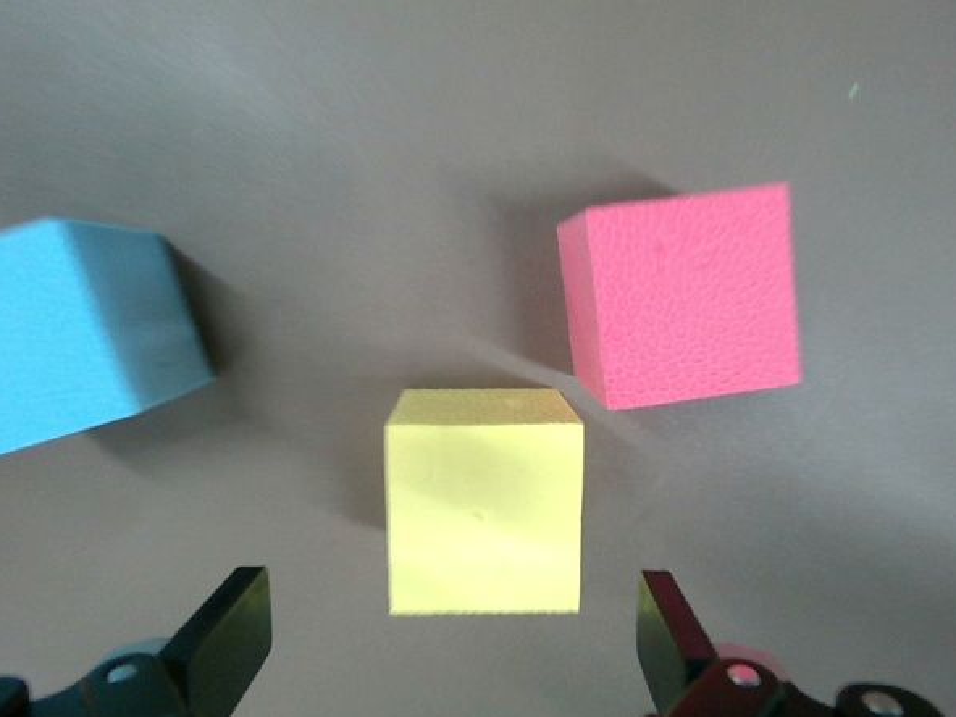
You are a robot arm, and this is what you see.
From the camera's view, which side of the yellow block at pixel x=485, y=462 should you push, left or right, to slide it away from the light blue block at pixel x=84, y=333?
left
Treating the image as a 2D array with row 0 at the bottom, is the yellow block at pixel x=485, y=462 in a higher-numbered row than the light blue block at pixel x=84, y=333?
no
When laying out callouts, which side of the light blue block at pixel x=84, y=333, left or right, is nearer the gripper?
right
